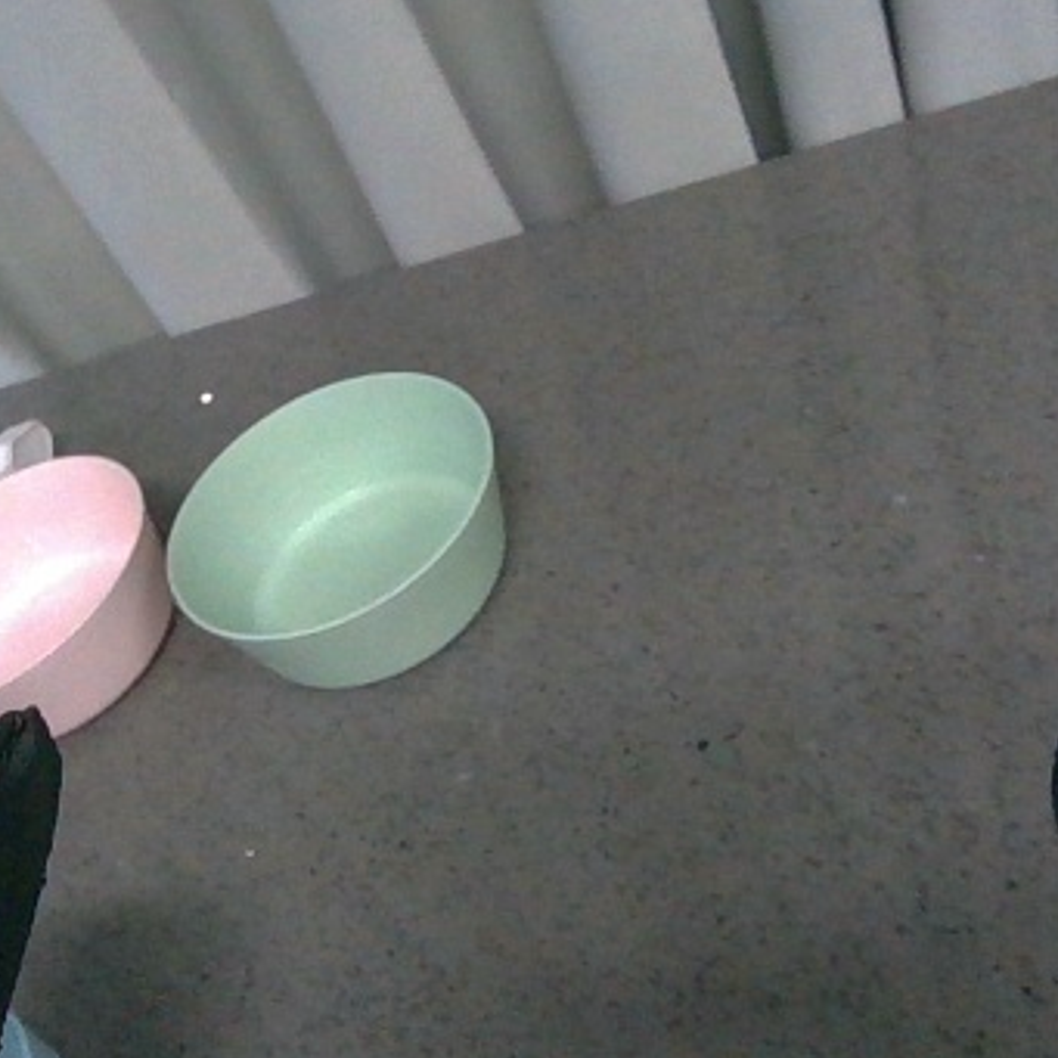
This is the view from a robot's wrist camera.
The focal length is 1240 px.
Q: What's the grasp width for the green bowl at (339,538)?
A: around 0.115 m
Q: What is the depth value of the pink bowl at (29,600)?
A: around 0.495 m
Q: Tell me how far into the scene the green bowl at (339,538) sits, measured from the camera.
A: around 0.454 m
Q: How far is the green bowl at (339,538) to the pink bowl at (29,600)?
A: around 0.137 m
